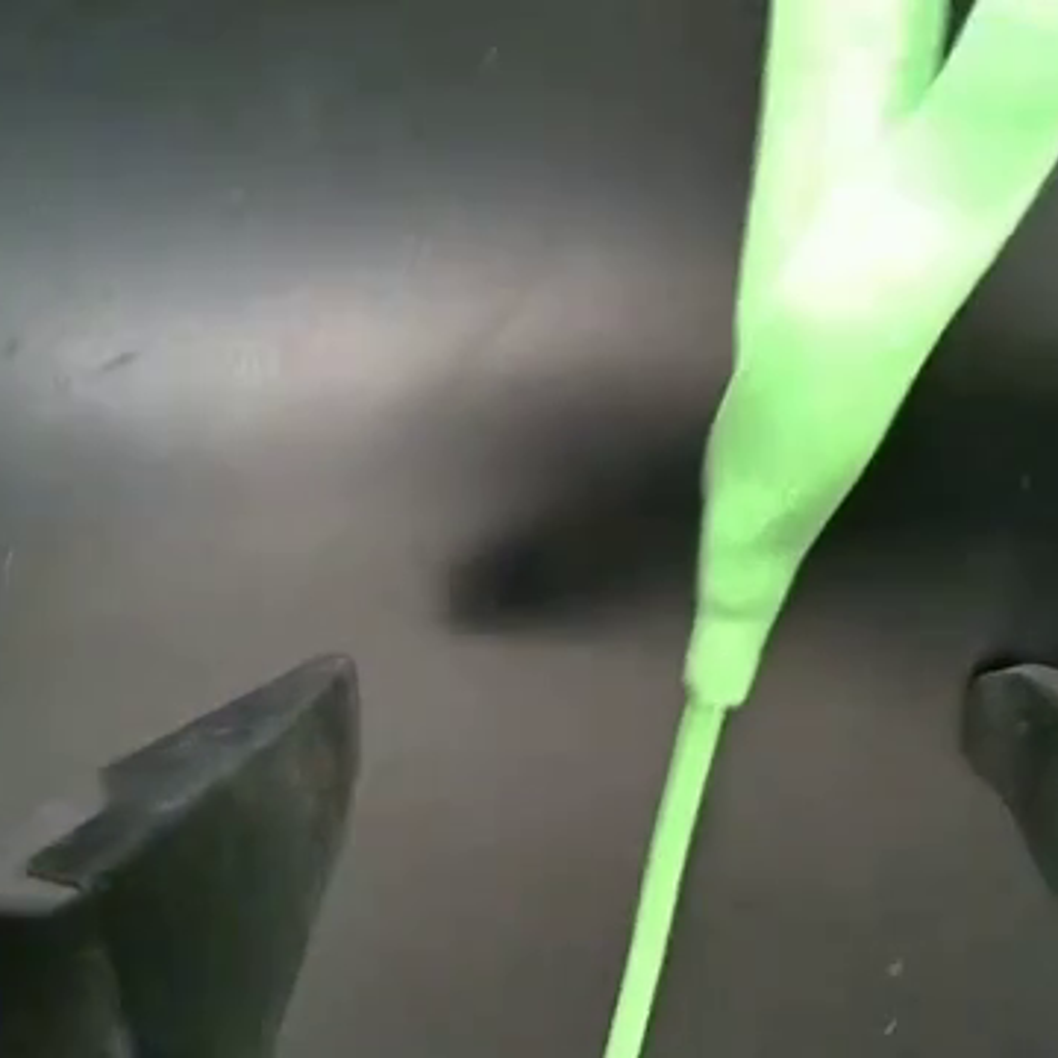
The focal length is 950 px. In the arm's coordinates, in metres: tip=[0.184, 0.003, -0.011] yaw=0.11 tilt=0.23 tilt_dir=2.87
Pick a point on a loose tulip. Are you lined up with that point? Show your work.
Loose tulip: pixel (783, 559)
Going straight down, the gripper lands at: (701, 681)
Gap right in the picture ≈ 0.008 m
Gap up in the picture ≈ 0.016 m
Picture right, in the arm's axes = (cos(yaw), sin(yaw)) = (cos(0.11), sin(0.11)) = (0.994, 0.110)
Picture up, in the arm's axes = (-sin(yaw), cos(yaw)) = (-0.110, 0.994)
Move = gap right × picture right + gap up × picture up = 0.008 × (0.994, 0.110) + 0.016 × (-0.110, 0.994) = (0.006, 0.017) m
Target = tip + move = (0.184, 0.003) + (0.006, 0.017) = (0.190, 0.020) m
Distance to move = √(0.006² + 0.017²) = 0.018 m
Lined up (within 0.02 m)? 0.018 < 0.02, so yes
